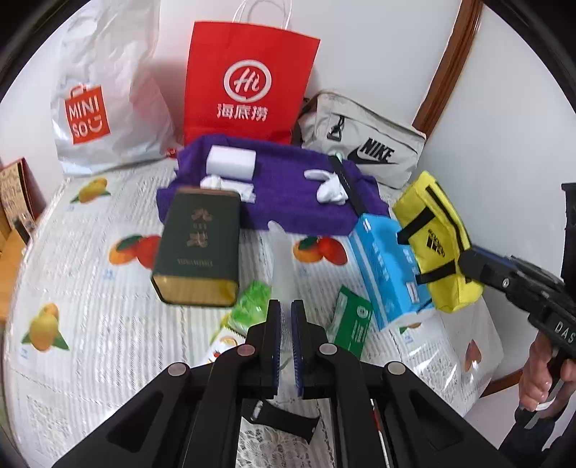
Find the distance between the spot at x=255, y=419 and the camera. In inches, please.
6.1 inches
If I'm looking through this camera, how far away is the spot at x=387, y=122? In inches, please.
17.0 inches
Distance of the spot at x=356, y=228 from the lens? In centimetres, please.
31.7 centimetres
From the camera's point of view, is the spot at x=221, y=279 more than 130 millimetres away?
Yes
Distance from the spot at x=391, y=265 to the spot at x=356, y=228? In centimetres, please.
8.8 centimetres
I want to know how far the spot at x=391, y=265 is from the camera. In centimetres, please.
25.0 centimetres
